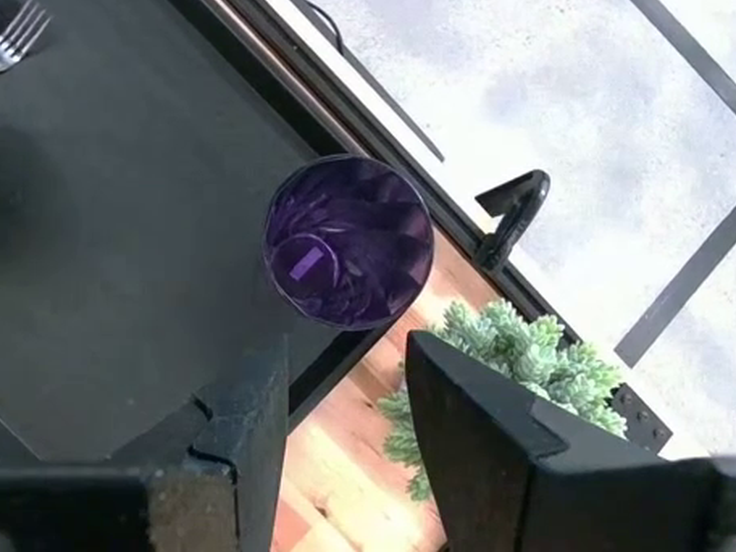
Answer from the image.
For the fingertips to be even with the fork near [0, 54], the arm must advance 34.1cm.
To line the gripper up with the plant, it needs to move 14.5cm to the right.
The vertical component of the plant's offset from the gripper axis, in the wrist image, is 11.7cm down.
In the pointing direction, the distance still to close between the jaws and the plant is 17.5cm.
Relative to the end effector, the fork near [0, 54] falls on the left.
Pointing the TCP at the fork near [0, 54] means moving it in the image up.
